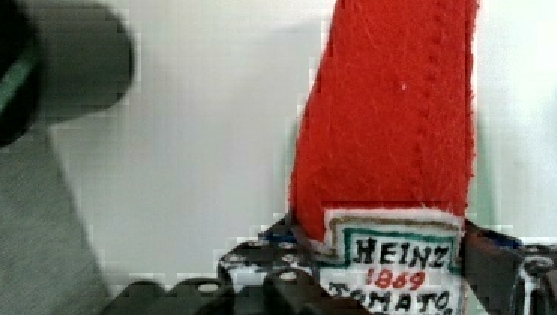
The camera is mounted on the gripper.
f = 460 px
the point at x=370, y=101 distance from viewpoint (centimeters):
13.7
the point at x=377, y=125 distance from the point at x=340, y=168 (centimeters):
1.7
the point at x=340, y=168 depth (centimeters):
13.9
estimated depth of the point at x=394, y=158 (centimeters):
13.7
the point at x=377, y=125 distance from viewpoint (centimeters):
13.7
depth of the point at x=425, y=171 (centimeters):
13.8
